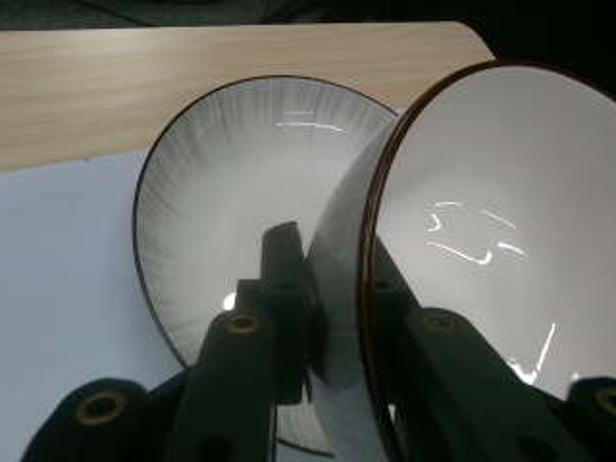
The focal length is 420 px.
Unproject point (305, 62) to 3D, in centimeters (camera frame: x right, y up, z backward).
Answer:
(-0.3, 12.4, -30.7)

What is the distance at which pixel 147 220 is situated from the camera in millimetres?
158

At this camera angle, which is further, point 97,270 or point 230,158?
point 230,158

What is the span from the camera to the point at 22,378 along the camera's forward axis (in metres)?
0.139

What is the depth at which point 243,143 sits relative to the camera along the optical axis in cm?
20.8

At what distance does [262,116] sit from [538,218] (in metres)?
0.138

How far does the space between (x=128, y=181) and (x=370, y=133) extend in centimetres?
13.0

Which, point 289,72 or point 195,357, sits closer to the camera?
point 195,357

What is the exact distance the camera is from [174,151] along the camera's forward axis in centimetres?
17.6

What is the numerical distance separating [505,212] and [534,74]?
4.3 centimetres

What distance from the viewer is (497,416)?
0.166 feet

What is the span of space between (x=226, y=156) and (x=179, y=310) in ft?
0.265

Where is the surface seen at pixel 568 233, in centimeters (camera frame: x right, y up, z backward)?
(6.9, -0.1, -11.6)

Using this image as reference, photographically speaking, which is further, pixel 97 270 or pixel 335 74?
pixel 335 74

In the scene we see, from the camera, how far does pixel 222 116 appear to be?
197 millimetres

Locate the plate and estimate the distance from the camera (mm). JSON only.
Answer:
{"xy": [245, 174], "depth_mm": 207}

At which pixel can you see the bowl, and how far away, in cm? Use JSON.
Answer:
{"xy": [534, 210], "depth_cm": 12.0}

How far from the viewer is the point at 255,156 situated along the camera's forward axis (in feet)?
0.694

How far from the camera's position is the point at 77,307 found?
0.513ft
